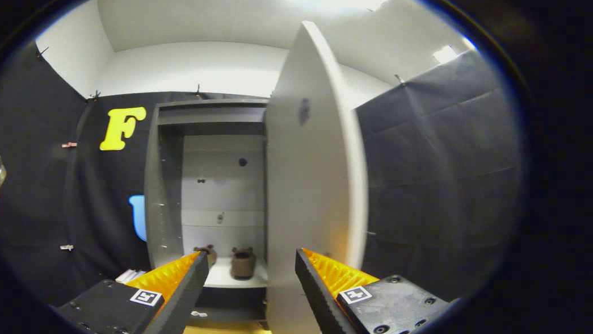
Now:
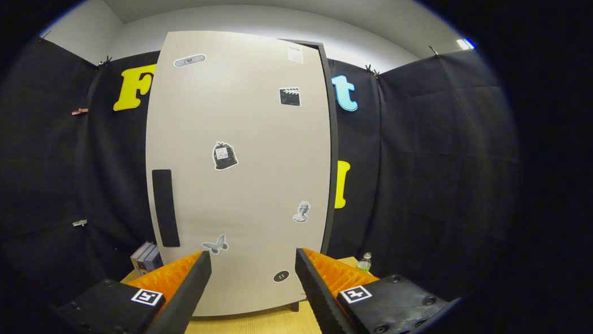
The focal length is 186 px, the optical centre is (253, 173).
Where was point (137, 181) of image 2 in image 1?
[121, 218]
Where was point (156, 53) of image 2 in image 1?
[140, 95]
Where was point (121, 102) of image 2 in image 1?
[107, 142]
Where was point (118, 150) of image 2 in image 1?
[104, 187]
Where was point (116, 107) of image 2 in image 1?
[102, 147]
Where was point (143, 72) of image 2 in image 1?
[127, 115]
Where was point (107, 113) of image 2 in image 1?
[95, 150]
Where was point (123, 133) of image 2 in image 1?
[109, 172]
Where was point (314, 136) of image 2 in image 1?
moved
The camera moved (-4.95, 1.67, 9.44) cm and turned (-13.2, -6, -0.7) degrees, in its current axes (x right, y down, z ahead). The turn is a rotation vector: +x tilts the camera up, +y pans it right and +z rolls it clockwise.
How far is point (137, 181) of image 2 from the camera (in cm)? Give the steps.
Match in image 1: (121, 218)
Lens distortion: too large to triangulate
Estimated depth ≈ 74.2 cm
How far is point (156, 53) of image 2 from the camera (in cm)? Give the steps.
Match in image 1: (140, 95)
Lens distortion: too large to triangulate
Estimated depth ≈ 69.7 cm
